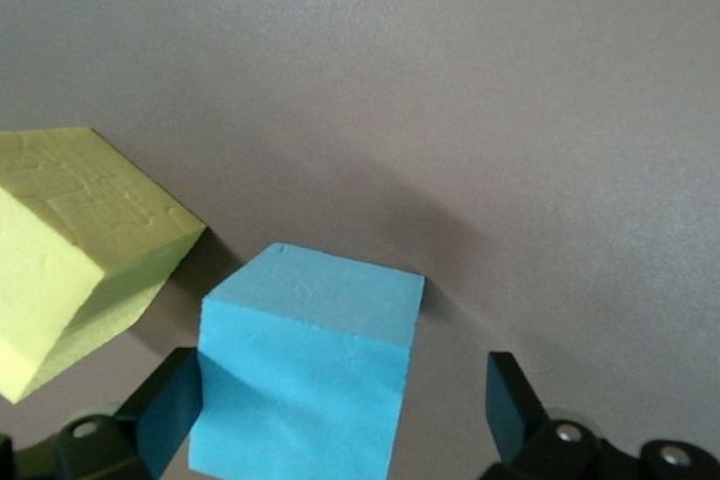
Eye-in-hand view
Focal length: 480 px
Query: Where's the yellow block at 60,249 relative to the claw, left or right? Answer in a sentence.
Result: Measured against the claw, the yellow block at 60,249 lies left.
